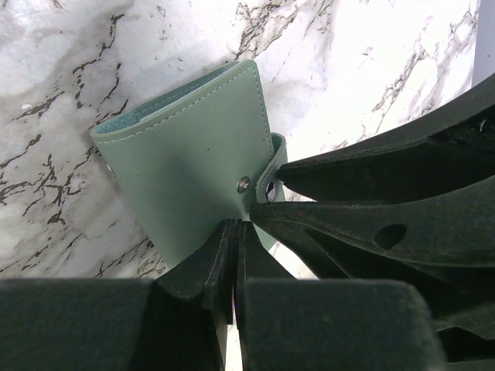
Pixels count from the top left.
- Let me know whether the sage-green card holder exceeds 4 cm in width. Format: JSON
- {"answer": true}
